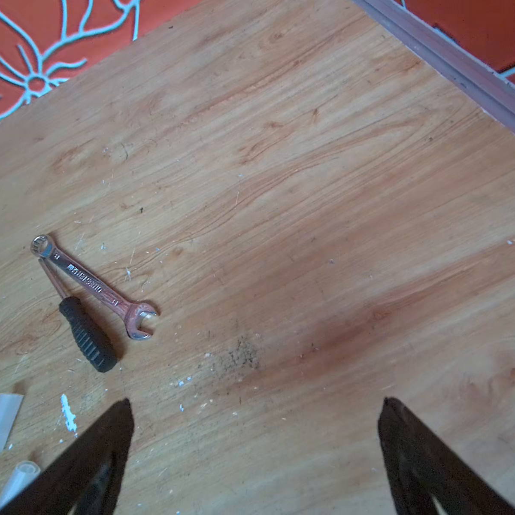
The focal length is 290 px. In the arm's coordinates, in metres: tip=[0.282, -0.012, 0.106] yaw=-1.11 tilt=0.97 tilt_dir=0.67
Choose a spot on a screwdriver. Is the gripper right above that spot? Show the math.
Screwdriver: at (92, 340)
Going straight down, the gripper lands at: (298, 410)
Offset right in the picture ≈ -0.141 m
Offset up in the picture ≈ 0.043 m
Picture right, in the arm's axes = (cos(yaw), sin(yaw)) = (cos(-1.11), sin(-1.11)) = (0.445, -0.896)
Picture up, in the arm's axes = (-sin(yaw), cos(yaw)) = (0.896, 0.445)
Move = offset right * picture right + offset up * picture up = -0.141 * (0.445, -0.896) + 0.043 * (0.896, 0.445) = (-0.024, 0.145) m
New position = tip + move = (0.282, -0.012) + (-0.024, 0.145) = (0.258, 0.133) m
Length of the move = sqrt((-0.024)^2 + 0.145^2) = 0.147 m
Lined up (within 0.02 m)? 0.147 >= 0.02, so no
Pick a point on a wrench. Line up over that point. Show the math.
Wrench: at (133, 312)
Going straight down, the gripper lands at: (298, 410)
Offset right in the picture ≈ -0.124 m
Offset up in the picture ≈ 0.065 m
Picture right, in the arm's axes = (cos(yaw), sin(yaw)) = (cos(-1.11), sin(-1.11)) = (0.445, -0.896)
Picture up, in the arm's axes = (-sin(yaw), cos(yaw)) = (0.896, 0.445)
Move = offset right * picture right + offset up * picture up = -0.124 * (0.445, -0.896) + 0.065 * (0.896, 0.445) = (0.003, 0.140) m
New position = tip + move = (0.282, -0.012) + (0.003, 0.140) = (0.285, 0.128) m
Length of the move = sqrt(0.003^2 + 0.140^2) = 0.140 m
Lined up already (within 0.02 m)? 0.140 >= 0.02, so no
